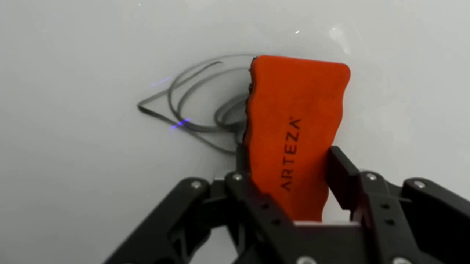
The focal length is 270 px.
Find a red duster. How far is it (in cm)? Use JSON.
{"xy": [293, 99], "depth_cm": 15.0}
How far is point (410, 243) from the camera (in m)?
0.076
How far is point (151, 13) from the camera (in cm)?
19.6
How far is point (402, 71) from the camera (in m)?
0.188
